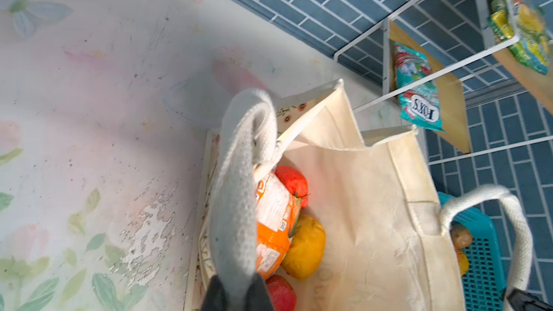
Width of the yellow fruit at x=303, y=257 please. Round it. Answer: roughly 5 centimetres
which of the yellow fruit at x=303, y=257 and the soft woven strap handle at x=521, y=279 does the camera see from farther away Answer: the yellow fruit
